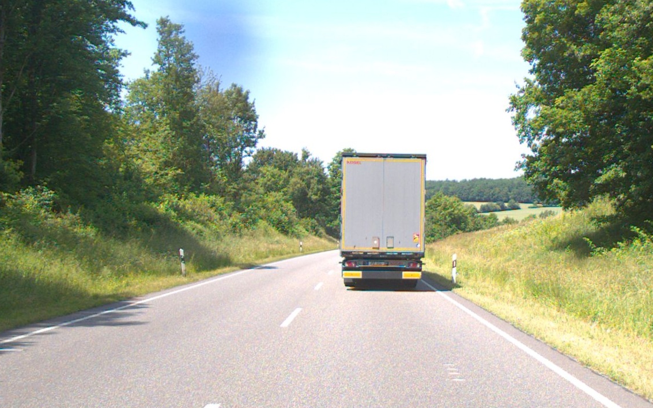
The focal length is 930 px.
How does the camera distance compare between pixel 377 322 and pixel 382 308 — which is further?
pixel 382 308

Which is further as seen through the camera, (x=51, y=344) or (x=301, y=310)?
(x=301, y=310)

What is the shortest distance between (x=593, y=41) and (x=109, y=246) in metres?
21.2

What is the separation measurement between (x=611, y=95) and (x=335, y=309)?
62.3ft

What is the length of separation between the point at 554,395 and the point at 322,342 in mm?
5402

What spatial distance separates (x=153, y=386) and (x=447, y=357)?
423 cm

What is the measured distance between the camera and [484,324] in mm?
17109

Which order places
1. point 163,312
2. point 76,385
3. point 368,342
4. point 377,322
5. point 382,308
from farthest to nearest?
point 382,308, point 163,312, point 377,322, point 368,342, point 76,385

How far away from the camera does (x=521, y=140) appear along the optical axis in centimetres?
3997

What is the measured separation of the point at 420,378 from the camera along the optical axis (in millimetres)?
10412

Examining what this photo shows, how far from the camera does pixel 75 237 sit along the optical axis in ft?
129

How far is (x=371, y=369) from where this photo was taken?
11.0 meters

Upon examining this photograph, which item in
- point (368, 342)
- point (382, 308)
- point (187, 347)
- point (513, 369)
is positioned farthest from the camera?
point (382, 308)

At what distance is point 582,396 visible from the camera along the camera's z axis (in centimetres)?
917

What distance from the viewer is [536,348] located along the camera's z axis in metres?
13.3

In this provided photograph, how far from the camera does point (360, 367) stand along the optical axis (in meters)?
11.3

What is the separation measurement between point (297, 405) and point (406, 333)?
671 cm

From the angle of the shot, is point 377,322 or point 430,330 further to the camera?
point 377,322

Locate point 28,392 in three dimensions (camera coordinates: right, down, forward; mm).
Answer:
(-2966, 1797, 9449)

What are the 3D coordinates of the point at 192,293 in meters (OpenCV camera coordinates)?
(-3.69, 2.35, 25.94)

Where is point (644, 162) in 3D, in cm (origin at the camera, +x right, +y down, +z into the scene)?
(1076, -136, 3097)

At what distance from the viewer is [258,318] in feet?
59.1

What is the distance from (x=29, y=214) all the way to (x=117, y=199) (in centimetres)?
2188
